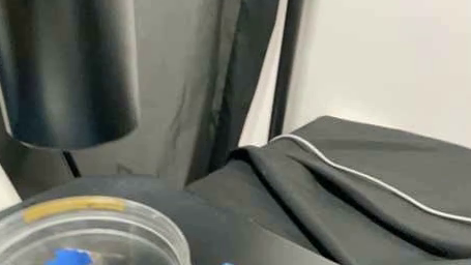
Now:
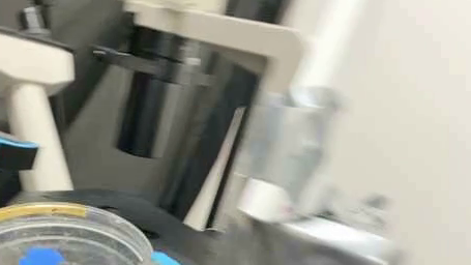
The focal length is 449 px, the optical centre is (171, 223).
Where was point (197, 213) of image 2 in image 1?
[260, 114]
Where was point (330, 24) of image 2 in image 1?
out of view
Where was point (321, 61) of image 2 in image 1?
out of view
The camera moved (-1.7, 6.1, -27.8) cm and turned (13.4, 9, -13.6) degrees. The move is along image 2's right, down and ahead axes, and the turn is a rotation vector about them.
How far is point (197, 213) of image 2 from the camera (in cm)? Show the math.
Match in image 1: (260, 114)
Lens distortion: small
With the camera's turn undone = (260, 114) rotated by (-13.4, -9, 13.6) degrees = (197, 236)
Parallax in y = 236 − 213 = 23 px
Pixels from centre = 236 − 223 = 13 px
Depth = (focal length × move down − pixels from centre × move ahead) / parallax = (449 × 6.1 − 13 × (-27.8)) / 23 = (2738.9 − (-361.4)) / 23 = 3100.3 / 23 = 134.8 cm
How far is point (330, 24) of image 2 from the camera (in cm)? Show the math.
Match in image 1: out of view, so can't triangulate
Depth by eye ≈ 30.2 cm
